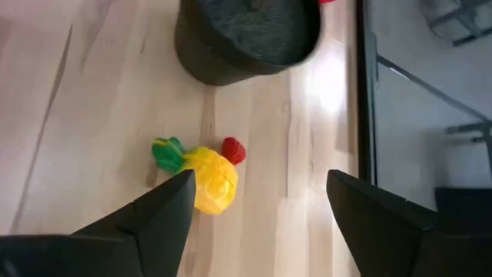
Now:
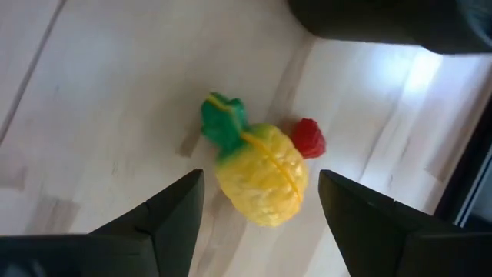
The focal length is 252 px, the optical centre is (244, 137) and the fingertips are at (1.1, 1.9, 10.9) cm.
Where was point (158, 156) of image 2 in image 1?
[132, 191]
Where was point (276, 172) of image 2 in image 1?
[208, 170]
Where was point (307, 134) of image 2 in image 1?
[230, 147]
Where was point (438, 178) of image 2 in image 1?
[348, 152]
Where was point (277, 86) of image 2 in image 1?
[200, 122]
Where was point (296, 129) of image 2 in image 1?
[223, 147]
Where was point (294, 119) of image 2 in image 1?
[219, 141]
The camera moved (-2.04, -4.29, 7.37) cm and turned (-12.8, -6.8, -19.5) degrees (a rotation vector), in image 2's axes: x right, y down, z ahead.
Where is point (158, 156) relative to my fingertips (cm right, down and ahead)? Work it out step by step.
Same point in image 1: (132, 191)
Lens distortion: small
Without the rotation = (132, 191) rotated by (12.8, 6.8, 19.5) degrees = (165, 100)
Shift in y = 100 − 156 = -56 px
Pixels from centre = 100 − 137 = -37 px
Depth = (focal length × move down − pixels from centre × move ahead) ÷ shift = (252 × (-4.29) − (-37) × 7.37) ÷ (-56) = (-1081.08 − (-272.69)) ÷ (-56) = -808.39 ÷ (-56) = 14.4 cm
Right of the camera = (x − centre x) × depth ÷ focal length = (158 − 244) × 14.4 ÷ 252 = -4.9 cm
Down from the camera = (y − centre y) × depth ÷ focal length = (156 − 137) × 14.4 ÷ 252 = 1.1 cm
Offset = (right, down, depth) − fingertips = (-4.9, 1.1, 14.4) − (1.1, 1.9, 10.9) = (-6.0, -0.8, 3.5) cm
Between the fingers? no
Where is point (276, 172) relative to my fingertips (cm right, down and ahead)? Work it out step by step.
Same point in image 1: (208, 170)
Lens distortion: small
Without the rotation = (208, 170) rotated by (12.8, 6.8, 19.5) degrees = (238, 106)
Shift in y = 106 − 172 = -66 px
Pixels from centre = 106 − 137 = -31 px
Depth = (focal length × move down − pixels from centre × move ahead) ÷ shift = (252 × (-4.29) − (-31) × 7.37) ÷ (-66) = (-1081.08 − (-228.47)) ÷ (-66) = -852.61 ÷ (-66) = 12.9 cm
Right of the camera = (x − centre x) × depth ÷ focal length = (276 − 244) × 12.9 ÷ 252 = 1.6 cm
Down from the camera = (y − centre y) × depth ÷ focal length = (172 − 137) × 12.9 ÷ 252 = 1.8 cm
Offset = (right, down, depth) − fingertips = (1.6, 1.8, 12.9) − (1.1, 1.9, 10.9) = (0.5, -0.1, 2.0) cm
Between the fingers? no
